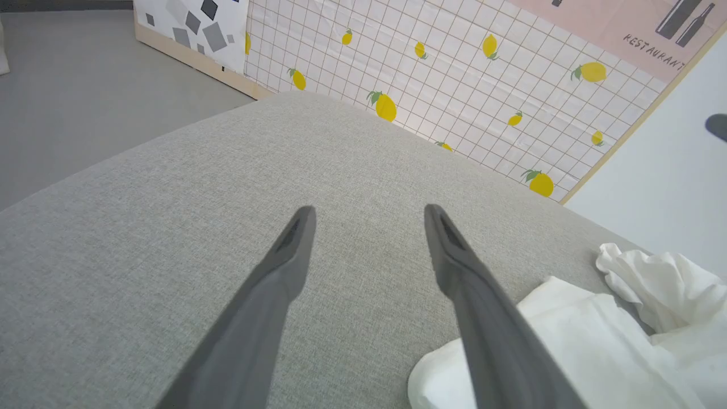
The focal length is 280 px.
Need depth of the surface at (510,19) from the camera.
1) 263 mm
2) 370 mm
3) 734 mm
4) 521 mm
3

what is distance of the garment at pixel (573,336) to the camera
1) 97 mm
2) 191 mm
2

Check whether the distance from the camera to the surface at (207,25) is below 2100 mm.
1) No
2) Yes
2

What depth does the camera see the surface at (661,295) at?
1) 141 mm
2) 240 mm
2

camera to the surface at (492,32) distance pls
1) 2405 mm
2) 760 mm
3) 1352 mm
2

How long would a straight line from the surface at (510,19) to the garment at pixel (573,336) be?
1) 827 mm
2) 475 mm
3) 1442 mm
1

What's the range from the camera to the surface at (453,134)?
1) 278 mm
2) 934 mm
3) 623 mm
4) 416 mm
2

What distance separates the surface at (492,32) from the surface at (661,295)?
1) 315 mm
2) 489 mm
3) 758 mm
3

